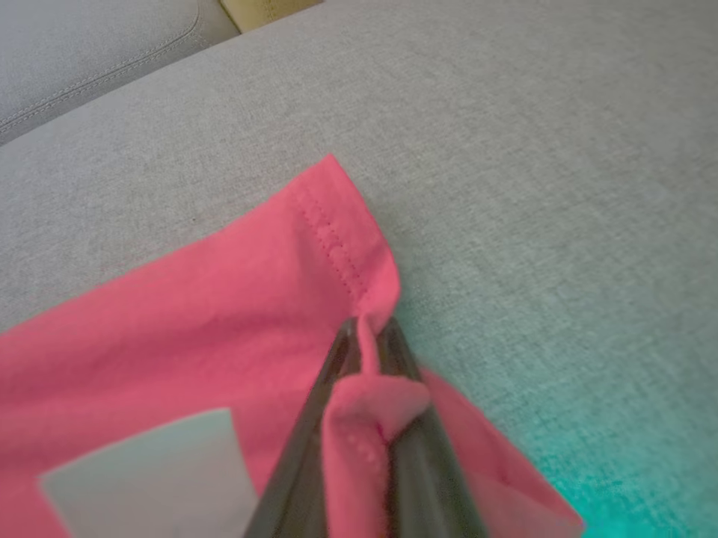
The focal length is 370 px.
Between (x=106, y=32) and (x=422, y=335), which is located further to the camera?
(x=106, y=32)

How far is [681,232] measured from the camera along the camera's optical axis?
0.104 metres

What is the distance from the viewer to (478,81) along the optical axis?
0.530 ft

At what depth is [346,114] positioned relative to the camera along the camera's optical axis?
0.164m

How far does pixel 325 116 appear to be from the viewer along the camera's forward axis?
0.165 metres

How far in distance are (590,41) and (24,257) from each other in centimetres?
25.9

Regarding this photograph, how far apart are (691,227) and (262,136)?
0.158 meters

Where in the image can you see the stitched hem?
(334, 239)

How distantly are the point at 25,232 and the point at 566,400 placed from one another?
0.698ft

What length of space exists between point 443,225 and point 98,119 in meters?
0.204

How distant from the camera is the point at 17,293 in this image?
13.7 centimetres

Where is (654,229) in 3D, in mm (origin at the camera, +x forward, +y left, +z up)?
(107, -87, 12)

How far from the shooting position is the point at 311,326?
105 mm

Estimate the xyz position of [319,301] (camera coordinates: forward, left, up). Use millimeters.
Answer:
(108, 11, -10)

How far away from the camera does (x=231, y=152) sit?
163mm

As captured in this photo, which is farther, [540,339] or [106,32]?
[106,32]

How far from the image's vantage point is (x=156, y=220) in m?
0.145

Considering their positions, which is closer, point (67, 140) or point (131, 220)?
point (131, 220)
